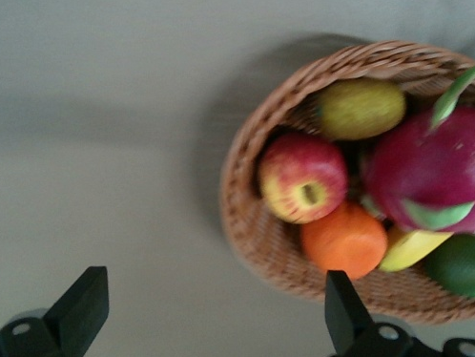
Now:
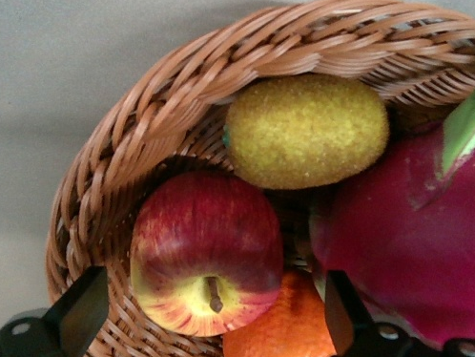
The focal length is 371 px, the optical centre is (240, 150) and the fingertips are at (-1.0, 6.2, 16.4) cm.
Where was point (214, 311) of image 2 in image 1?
[310, 205]
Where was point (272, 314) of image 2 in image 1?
[337, 214]
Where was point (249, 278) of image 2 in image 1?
[330, 185]
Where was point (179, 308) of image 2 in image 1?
[293, 202]
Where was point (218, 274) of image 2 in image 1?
[314, 183]
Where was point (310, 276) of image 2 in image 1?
[356, 197]
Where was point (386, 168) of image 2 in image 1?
[404, 127]
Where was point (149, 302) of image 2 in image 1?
[278, 198]
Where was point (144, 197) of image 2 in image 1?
[263, 147]
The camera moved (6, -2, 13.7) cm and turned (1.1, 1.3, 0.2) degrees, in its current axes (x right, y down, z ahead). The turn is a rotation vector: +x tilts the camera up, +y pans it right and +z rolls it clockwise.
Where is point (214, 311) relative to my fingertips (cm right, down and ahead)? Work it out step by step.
Same point in image 1: (310, 205)
Lens distortion: small
Corrected for the turn = (310, 205) rotated by (-1.1, -1.3, -0.2) degrees = (302, 212)
Disparity in y = 212 - 311 = -99 px
Pixels from centre = 212 - 150 = 62 px
Depth = (focal length × move down - pixels from centre × move ahead) / disparity = (371 × (-2) - 62 × 13.7) / (-99) = (-742 - 849.4) / (-99) = -1591.4 / (-99) = 16.1 cm
Right of the camera = (x - centre x) × depth / focal length = (214 - 240) × 16.1 / 371 = -1.1 cm
Down from the camera = (y - centre y) × depth / focal length = (311 - 150) × 16.1 / 371 = 7.0 cm
Offset = (right, down, depth) - fingertips = (-1.1, 7.0, 16.1) - (-1.0, 6.2, 16.4) = (-0.1, 0.8, -0.3) cm
Between the fingers? yes
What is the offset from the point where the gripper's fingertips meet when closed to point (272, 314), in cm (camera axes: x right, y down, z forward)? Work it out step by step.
Same point in image 1: (337, 214)
Lens distortion: small
Corrected for the turn = (337, 214) rotated by (-1.1, -1.3, -0.2) degrees = (329, 221)
Disparity in y = 221 - 314 = -93 px
Pixels from centre = 221 - 150 = 71 px
Depth = (focal length × move down - pixels from centre × move ahead) / disparity = (371 × (-2) - 71 × 13.7) / (-93) = (-742 - 972.7) / (-93) = -1714.7 / (-93) = 18.4 cm
Right of the camera = (x - centre x) × depth / focal length = (272 - 240) × 18.4 / 371 = 1.6 cm
Down from the camera = (y - centre y) × depth / focal length = (314 - 150) × 18.4 / 371 = 8.1 cm
Offset = (right, down, depth) - fingertips = (1.6, 8.1, 18.4) - (-1.0, 6.2, 16.4) = (2.6, 1.9, 2.0) cm
Between the fingers? no
